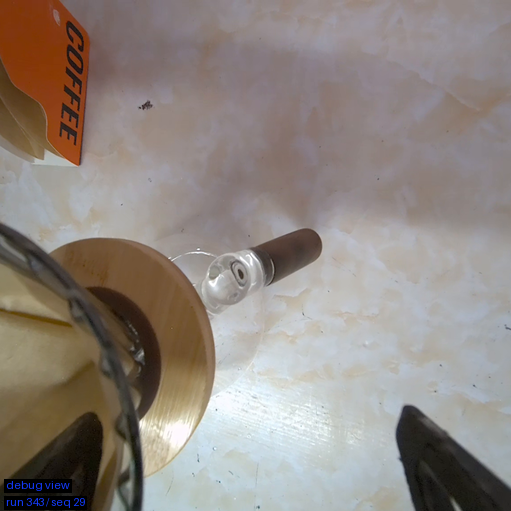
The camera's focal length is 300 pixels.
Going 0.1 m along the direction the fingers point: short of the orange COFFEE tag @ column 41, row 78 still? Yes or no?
Yes

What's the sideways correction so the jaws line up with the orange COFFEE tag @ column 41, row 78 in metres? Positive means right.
-0.145

